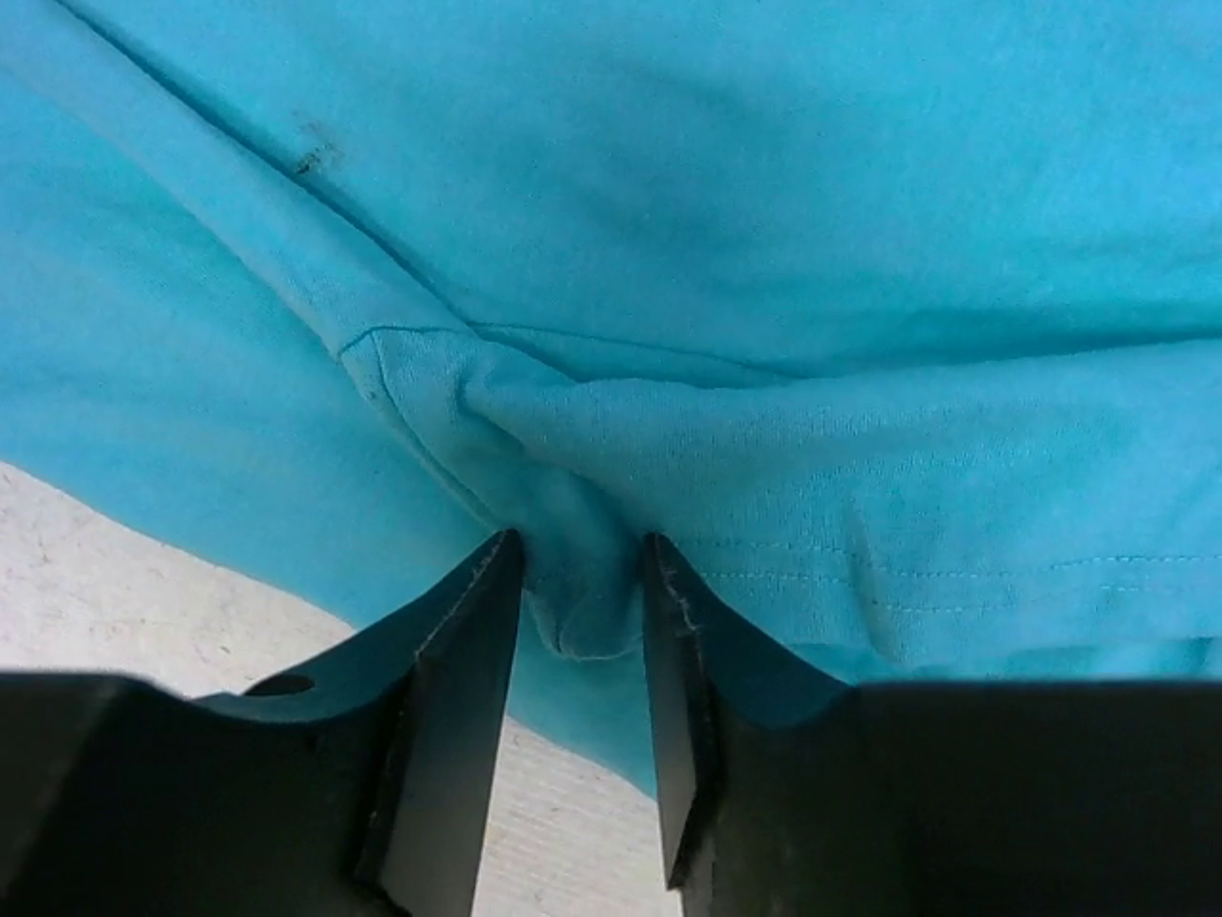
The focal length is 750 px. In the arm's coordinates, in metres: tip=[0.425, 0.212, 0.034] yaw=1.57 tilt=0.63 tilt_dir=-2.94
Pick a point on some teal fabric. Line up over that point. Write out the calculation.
Teal fabric: at (821, 291)
Going straight down, the gripper lands at: (579, 553)
Offset right in the image ≈ 0.044 m
Offset up in the image ≈ 0.052 m
Image right, in the arm's axes = (cos(yaw), sin(yaw)) = (cos(1.57), sin(1.57)) = (0.001, 1.000)
Image up, in the arm's axes = (-sin(yaw), cos(yaw)) = (-1.000, 0.001)
Move = offset right · image right + offset up · image up = 0.044 · (0.001, 1.000) + 0.052 · (-1.000, 0.001) = (-0.052, 0.044) m
New position = tip + move = (0.425, 0.212) + (-0.052, 0.044) = (0.373, 0.256) m
Distance to move = √((-0.052)² + 0.044²) = 0.068 m
Lined up already (within 0.02 m)? 0.068 ≥ 0.02, so no
